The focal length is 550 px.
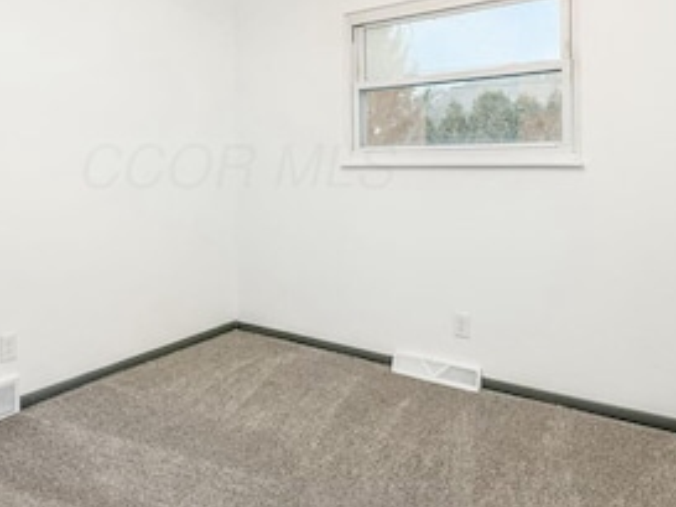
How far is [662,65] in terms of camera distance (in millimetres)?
2583

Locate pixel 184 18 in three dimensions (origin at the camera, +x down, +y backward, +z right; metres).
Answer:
(-1.51, -3.22, -0.99)

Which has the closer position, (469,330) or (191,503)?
(191,503)

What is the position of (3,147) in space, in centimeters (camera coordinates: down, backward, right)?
(-50, -233, -159)

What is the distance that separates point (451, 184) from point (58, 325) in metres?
2.19

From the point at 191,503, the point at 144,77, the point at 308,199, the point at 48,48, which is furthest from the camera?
the point at 308,199

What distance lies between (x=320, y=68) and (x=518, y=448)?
2232 millimetres

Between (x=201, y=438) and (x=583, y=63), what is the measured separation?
241 centimetres

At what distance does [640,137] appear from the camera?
2665 mm

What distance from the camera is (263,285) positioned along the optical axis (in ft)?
12.4

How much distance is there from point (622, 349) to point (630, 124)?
1005 mm

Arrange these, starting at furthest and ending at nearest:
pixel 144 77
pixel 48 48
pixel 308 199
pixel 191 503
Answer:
pixel 308 199 → pixel 144 77 → pixel 48 48 → pixel 191 503

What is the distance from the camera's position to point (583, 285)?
9.48 feet

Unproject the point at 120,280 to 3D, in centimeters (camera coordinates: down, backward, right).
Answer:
(14, -303, -126)

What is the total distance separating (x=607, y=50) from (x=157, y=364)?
2.81 meters

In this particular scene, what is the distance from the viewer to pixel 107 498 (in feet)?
6.50

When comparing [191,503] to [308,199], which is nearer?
[191,503]

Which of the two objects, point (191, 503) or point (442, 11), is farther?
point (442, 11)

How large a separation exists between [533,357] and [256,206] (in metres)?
1.82

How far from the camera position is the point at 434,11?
304 cm

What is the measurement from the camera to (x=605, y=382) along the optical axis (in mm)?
2918

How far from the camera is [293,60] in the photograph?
3.44 m

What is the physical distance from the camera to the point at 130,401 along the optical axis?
273 centimetres
